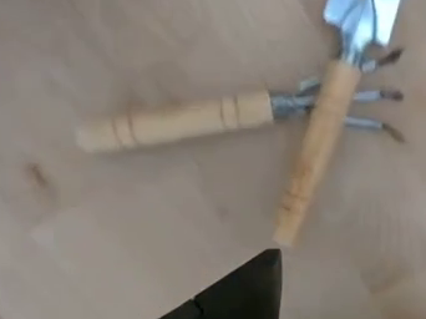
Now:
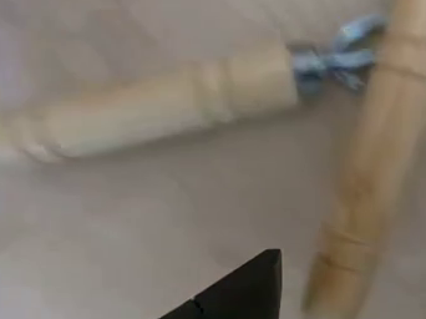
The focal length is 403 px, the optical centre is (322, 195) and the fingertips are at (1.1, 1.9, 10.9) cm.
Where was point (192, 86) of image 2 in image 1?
[219, 110]
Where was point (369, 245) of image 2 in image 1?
[308, 200]
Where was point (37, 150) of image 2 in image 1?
[128, 142]
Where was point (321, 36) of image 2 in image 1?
[287, 87]
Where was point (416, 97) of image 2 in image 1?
[334, 124]
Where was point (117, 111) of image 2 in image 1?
[177, 121]
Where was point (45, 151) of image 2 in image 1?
[133, 142]
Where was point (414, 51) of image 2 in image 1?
[332, 102]
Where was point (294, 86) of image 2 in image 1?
[272, 114]
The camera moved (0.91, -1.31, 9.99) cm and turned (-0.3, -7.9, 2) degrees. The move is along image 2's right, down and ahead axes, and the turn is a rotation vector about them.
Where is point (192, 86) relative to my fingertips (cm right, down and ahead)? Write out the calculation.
In image 1: (219, 110)
Lens distortion: small
With the camera's turn undone = (219, 110) rotated by (0.3, 7.9, -2) degrees = (274, 113)
Shift in x = 274 − 192 = 82 px
Pixels from centre = 274 − 322 = -48 px
Depth = (focal length × move right − pixels from centre × move ahead) / shift = (403 × 0.91 − (-48) × 9.99) / 82 = (366.73 − (-479.52)) / 82 = 846.25 / 82 = 10.3 cm
Right of the camera = (x − centre x) × depth / focal length = (192 − 322) × 10.3 / 403 = -3.3 cm
Down from the camera = (y − centre y) × depth / focal length = (86 − 195) × 10.3 / 403 = -2.8 cm
From the fingertips = (right, down, depth) − fingertips = (-3.3, -2.8, 10.3) − (1.1, 1.9, 10.9) = (-4.4, -4.7, -0.6) cm
Between the fingers? no
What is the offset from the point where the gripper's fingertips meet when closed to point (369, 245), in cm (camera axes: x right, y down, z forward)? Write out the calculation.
In image 1: (308, 200)
Lens distortion: small
With the camera's turn undone = (308, 200) rotated by (0.3, 7.9, -2) degrees = (364, 197)
Shift in y = 197 − 245 = -48 px
Pixels from centre = 197 − 195 = 2 px
Depth = (focal length × move down − pixels from centre × move ahead) / shift = (403 × (-1.31) − 2 × 9.99) / (-48) = (-527.93 − 19.98) / (-48) = -547.91 / (-48) = 11.4 cm
Right of the camera = (x − centre x) × depth / focal length = (369 − 322) × 11.4 / 403 = 1.3 cm
Down from the camera = (y − centre y) × depth / focal length = (245 − 195) × 11.4 / 403 = 1.4 cm
From the fingertips = (right, down, depth) − fingertips = (1.3, 1.4, 11.4) − (1.1, 1.9, 10.9) = (0.2, -0.5, 0.5) cm
Between the fingers? maybe
